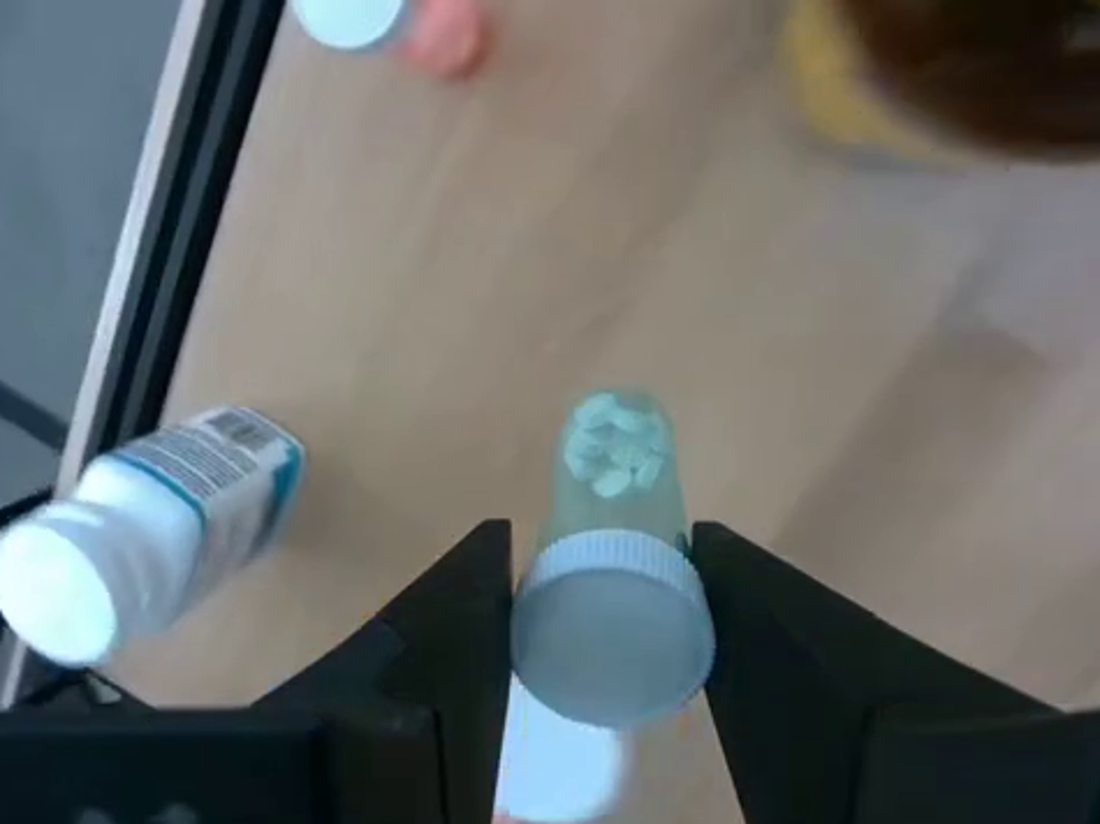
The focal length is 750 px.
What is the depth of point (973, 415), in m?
0.242
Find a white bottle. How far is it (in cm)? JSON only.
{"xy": [123, 552], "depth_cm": 18.5}
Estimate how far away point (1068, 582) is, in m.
0.251
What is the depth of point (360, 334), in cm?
23.3
